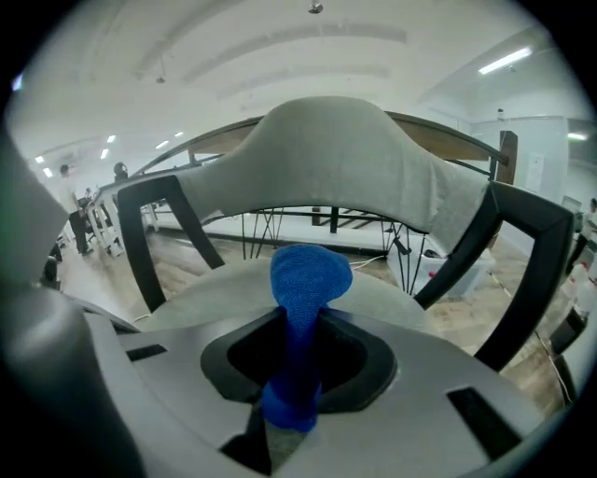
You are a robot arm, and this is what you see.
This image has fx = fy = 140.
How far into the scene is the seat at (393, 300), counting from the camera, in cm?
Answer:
Roughly 18cm.
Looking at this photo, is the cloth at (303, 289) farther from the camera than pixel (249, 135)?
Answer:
No.
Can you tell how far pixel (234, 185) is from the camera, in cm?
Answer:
Roughly 28cm.
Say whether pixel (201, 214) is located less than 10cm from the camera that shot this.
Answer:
No.
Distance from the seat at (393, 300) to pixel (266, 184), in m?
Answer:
Roughly 0.33m.
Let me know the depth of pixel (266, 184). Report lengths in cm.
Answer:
Roughly 30cm.
